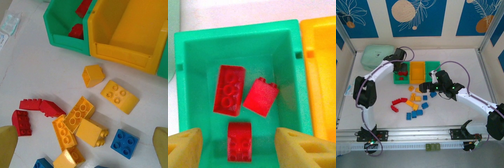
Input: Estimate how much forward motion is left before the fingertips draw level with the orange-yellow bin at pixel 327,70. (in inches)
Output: 4.6
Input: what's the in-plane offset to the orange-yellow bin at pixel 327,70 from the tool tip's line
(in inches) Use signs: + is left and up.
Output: (-5.1, 0.2)
